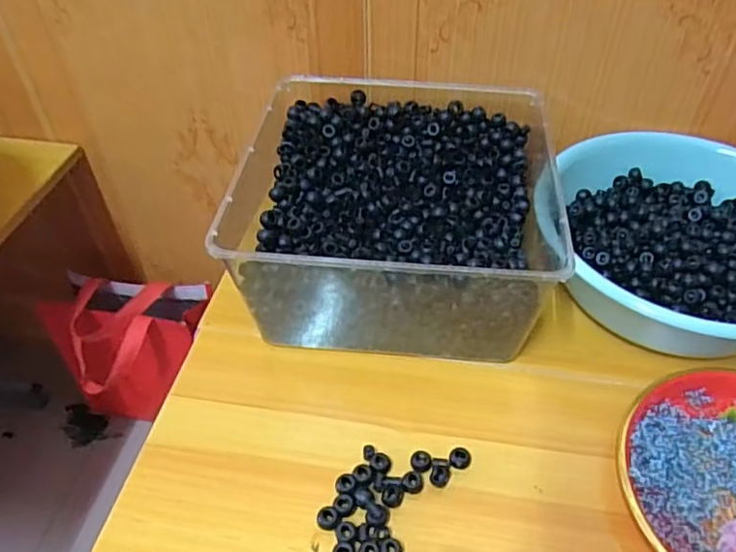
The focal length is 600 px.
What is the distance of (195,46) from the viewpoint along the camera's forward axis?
26.89 inches

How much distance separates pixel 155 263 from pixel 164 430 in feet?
1.591

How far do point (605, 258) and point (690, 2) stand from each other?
0.250 m

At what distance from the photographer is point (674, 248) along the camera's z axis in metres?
0.601

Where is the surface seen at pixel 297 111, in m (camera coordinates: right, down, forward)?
(-0.074, -0.173, 0.638)

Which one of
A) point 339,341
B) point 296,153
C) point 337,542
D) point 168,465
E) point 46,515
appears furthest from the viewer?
point 46,515

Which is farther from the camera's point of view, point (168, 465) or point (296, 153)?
point (296, 153)

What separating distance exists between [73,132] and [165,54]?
180 millimetres

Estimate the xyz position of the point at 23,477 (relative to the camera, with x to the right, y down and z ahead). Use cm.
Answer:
(-58.4, 34.3, 104.9)

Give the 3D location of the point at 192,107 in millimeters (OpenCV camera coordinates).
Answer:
(-212, -204, 739)

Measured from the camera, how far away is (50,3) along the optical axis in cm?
65.2

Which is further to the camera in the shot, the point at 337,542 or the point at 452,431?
the point at 452,431

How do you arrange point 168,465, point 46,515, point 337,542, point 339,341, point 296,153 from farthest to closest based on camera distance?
point 46,515 > point 296,153 > point 339,341 > point 168,465 > point 337,542

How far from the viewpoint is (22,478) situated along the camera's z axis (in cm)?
104.8

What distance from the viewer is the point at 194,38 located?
0.674m

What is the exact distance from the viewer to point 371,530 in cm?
46.2

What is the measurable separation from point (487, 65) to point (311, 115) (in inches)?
7.66

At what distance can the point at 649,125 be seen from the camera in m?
0.646

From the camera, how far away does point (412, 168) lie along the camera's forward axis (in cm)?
63.7

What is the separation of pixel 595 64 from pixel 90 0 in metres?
0.531

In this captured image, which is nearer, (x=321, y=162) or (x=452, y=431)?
(x=452, y=431)

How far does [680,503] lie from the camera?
0.463 metres

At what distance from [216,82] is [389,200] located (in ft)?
0.861
